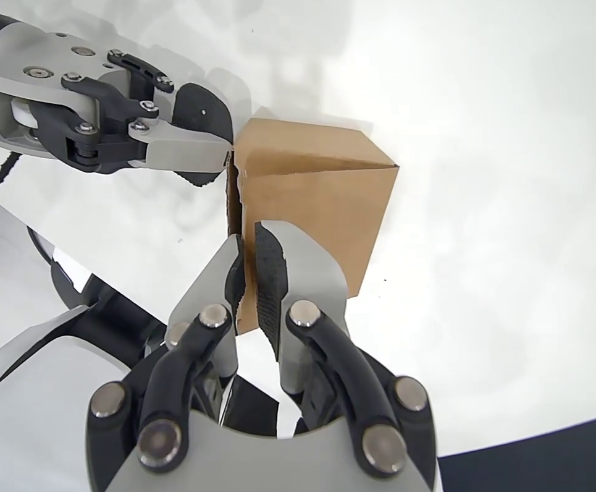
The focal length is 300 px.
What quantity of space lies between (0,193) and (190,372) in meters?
0.370

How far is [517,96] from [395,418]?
0.214 metres

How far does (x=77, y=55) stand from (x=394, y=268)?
0.893ft

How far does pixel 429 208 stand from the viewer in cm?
23.7

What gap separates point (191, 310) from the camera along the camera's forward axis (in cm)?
9.0

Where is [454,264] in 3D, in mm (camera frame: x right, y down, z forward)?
(136, 15, 262)

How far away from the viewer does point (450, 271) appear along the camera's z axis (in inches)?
10.51

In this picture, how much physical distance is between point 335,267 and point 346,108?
0.149 meters

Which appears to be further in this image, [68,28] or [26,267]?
[26,267]

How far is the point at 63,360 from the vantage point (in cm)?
36.2

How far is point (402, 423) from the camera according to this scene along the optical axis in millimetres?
68

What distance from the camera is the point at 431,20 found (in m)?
0.169

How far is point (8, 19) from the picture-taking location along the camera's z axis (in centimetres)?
12.5

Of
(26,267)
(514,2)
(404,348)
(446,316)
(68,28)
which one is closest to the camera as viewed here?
(514,2)

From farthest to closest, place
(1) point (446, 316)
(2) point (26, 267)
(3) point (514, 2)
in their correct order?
(2) point (26, 267), (1) point (446, 316), (3) point (514, 2)

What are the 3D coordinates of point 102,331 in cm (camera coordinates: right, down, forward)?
(-46.4, 20.2, 67.3)

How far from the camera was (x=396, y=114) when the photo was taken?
0.660ft

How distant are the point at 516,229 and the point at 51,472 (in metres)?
0.510

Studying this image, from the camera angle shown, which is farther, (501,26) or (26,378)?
(26,378)

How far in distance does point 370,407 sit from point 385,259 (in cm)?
21.8

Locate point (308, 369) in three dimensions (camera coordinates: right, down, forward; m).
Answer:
(0.003, 0.034, 0.083)

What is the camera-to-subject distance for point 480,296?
278 mm

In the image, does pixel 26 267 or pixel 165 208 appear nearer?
pixel 165 208
